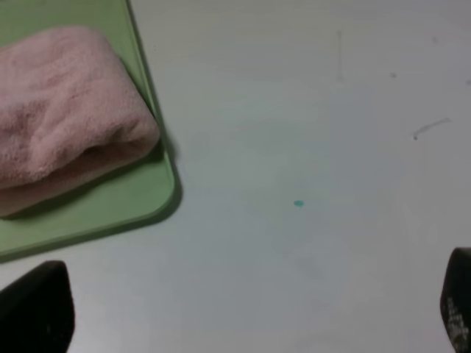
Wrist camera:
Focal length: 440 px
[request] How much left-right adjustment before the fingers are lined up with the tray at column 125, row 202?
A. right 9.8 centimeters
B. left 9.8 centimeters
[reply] B. left 9.8 centimeters
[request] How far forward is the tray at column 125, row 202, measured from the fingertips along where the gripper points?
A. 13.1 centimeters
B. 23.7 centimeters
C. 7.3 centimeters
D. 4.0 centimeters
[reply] B. 23.7 centimeters
